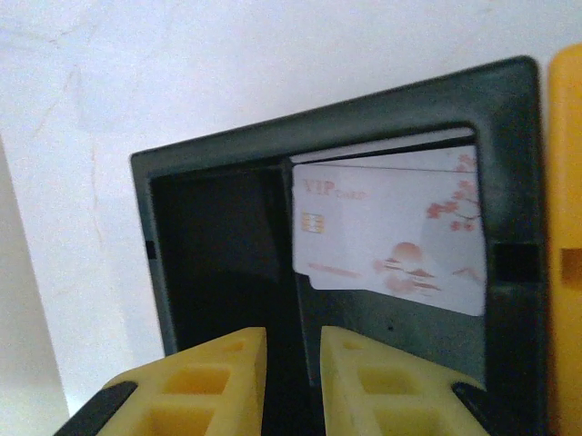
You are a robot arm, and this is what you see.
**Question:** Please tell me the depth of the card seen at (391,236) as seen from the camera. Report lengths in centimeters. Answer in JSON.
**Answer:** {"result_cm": 15.0}

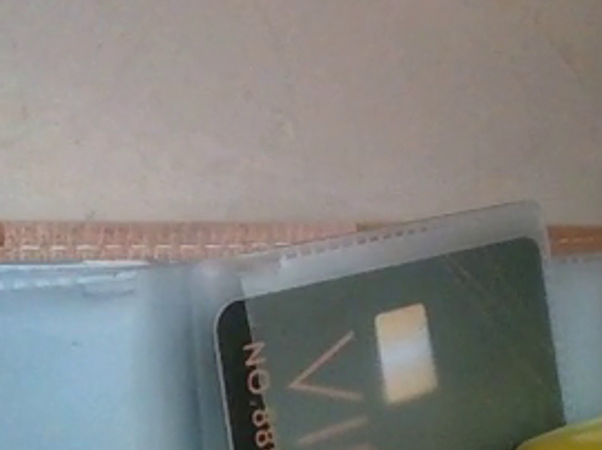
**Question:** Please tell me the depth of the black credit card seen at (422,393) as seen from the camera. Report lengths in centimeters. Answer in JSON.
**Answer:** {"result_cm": 10.9}

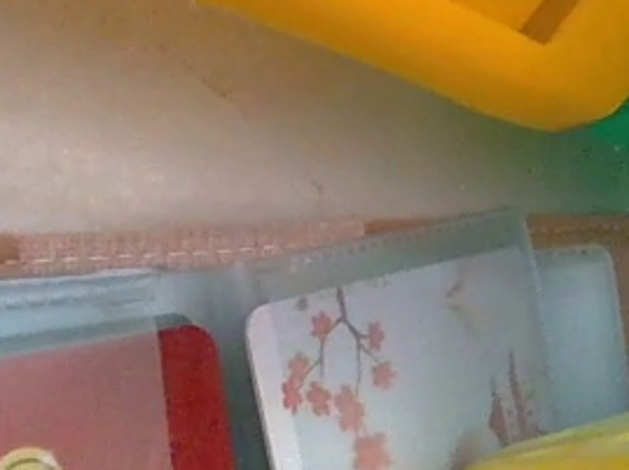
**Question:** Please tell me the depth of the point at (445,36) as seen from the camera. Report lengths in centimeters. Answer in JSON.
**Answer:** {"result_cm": 8.4}

